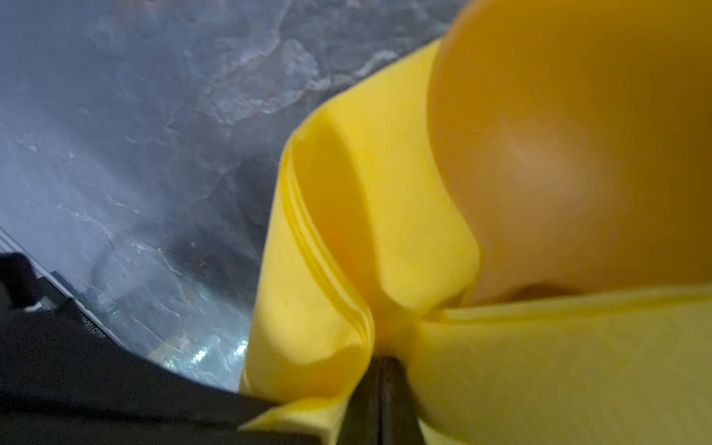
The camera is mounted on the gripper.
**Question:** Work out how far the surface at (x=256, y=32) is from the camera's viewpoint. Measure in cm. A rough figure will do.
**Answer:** 7 cm

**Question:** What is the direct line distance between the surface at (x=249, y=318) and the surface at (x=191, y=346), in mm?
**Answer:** 79 mm

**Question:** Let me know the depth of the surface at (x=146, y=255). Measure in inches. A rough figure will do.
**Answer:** 7 in

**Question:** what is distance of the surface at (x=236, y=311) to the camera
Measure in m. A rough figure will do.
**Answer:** 0.14 m

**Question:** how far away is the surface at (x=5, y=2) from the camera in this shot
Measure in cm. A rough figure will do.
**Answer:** 14 cm

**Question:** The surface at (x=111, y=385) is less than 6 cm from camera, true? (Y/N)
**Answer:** N

